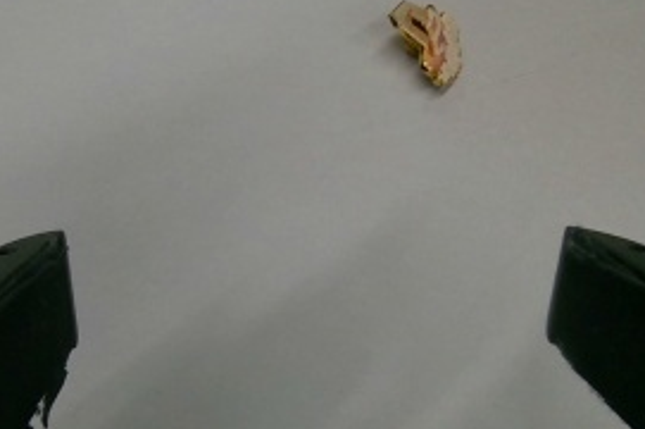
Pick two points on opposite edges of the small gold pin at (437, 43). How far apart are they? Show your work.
Real size ≈ 3.1 cm
Opposite edges: (409, 2), (458, 73)
Size in the image = √((458 - 409)² + (73 - 2)²) = 86 px
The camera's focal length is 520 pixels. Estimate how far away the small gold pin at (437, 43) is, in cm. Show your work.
Depth = focal length × real size / size in the image = 520 × 3.1 / 86 = 18.7 cm
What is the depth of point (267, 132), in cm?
17.0
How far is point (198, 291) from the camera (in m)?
0.142
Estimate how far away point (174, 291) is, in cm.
14.2
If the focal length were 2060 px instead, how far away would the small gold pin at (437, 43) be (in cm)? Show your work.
Depth = focal length × real size / size in the image = 2060 × 3.1 / 86 = 74.3 cm
